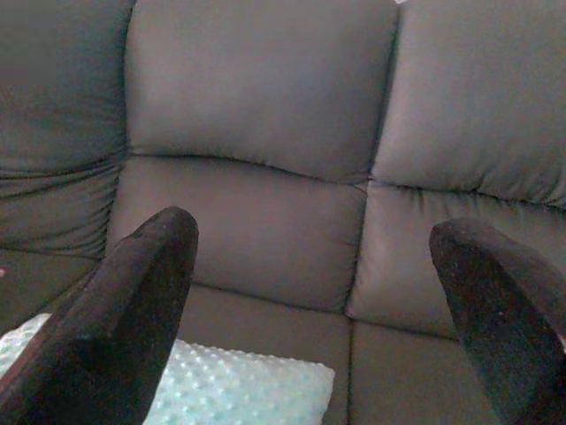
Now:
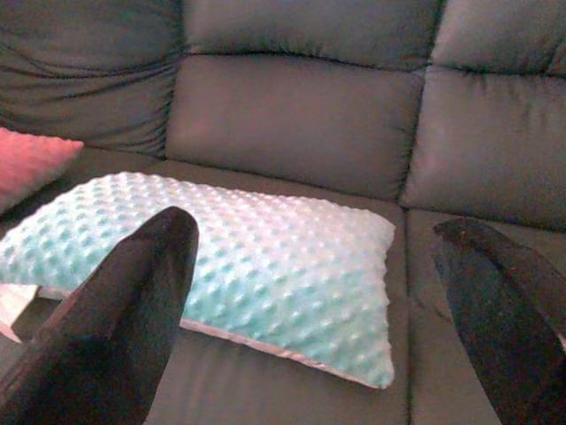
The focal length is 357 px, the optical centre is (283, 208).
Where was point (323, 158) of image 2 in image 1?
[267, 271]
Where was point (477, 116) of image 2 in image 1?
[416, 234]
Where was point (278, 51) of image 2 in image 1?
[223, 157]
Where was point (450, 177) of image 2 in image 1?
[393, 293]
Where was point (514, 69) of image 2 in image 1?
[448, 189]
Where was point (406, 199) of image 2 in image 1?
[351, 311]
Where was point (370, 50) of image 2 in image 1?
[313, 164]
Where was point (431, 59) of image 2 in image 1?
[372, 175]
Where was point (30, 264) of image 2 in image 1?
out of view
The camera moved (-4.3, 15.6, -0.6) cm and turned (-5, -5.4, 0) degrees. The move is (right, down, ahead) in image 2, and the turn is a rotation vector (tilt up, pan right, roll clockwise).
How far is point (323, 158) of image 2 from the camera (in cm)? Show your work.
Match in image 1: (267, 271)
Lens distortion: small
With the camera's turn undone = (267, 271) rotated by (5, 5.4, 0) degrees = (301, 239)
Parallax in y = 239 - 158 = 81 px
Pixels from centre = 239 - 208 = 31 px
Depth = (focal length · move down - pixels from centre · move ahead) / parallax = (357 · 15.6 - 31 · (-0.6)) / 81 = (5569.2 - (-18.6)) / 81 = 5587.8 / 81 = 69.0 cm
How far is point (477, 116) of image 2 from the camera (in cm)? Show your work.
Match in image 1: (416, 234)
Lens distortion: small
With the camera's turn undone = (416, 234) rotated by (5, 5.4, 0) degrees = (455, 203)
Parallax in y = 203 - 116 = 87 px
Pixels from centre = 203 - 208 = -5 px
Depth = (focal length · move down - pixels from centre · move ahead) / parallax = (357 · 15.6 - (-5) · (-0.6)) / 87 = (5569.2 - 3) / 87 = 5566.2 / 87 = 64.0 cm
